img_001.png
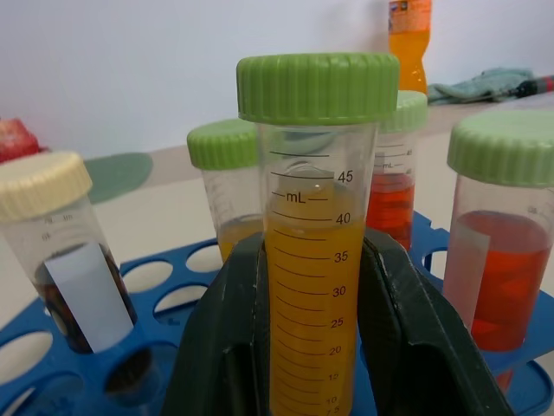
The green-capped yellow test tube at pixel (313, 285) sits 7.9 centimeters from the camera.
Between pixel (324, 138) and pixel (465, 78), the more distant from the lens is pixel (465, 78).
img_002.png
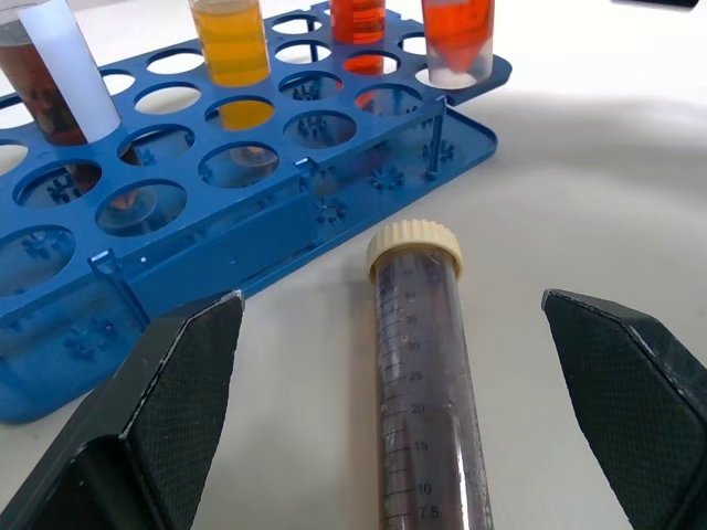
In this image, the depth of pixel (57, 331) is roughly 15.7 centimeters.
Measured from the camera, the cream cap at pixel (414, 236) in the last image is 15.1 centimeters away.
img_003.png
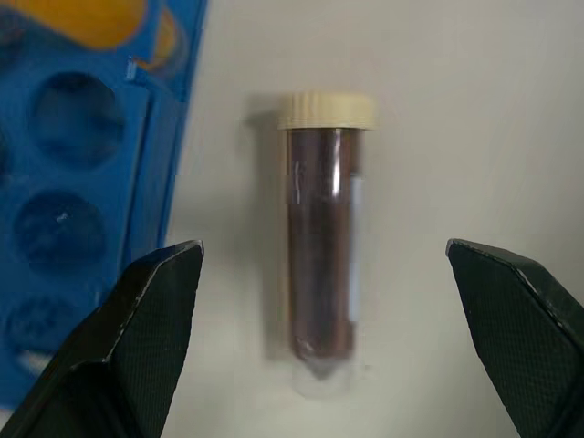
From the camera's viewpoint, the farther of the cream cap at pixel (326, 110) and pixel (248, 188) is pixel (248, 188).
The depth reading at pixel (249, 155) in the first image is 12.8 centimeters.
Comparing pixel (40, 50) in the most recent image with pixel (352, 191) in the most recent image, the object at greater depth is pixel (352, 191) in the most recent image.
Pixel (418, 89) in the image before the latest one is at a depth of 19.5 centimeters.
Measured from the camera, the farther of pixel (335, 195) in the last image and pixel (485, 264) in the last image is pixel (335, 195) in the last image.
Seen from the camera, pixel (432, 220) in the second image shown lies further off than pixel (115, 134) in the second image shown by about 2.8 centimeters.
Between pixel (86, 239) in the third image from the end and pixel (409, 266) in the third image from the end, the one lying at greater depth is pixel (86, 239) in the third image from the end.
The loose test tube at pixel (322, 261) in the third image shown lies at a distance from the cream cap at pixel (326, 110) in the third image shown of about 5.5 centimeters.
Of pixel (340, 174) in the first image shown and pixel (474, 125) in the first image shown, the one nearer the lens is pixel (340, 174) in the first image shown.
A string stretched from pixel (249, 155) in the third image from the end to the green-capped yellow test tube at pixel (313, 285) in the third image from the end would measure 6.4 centimeters.
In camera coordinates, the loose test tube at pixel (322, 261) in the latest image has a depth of 13.8 centimeters.
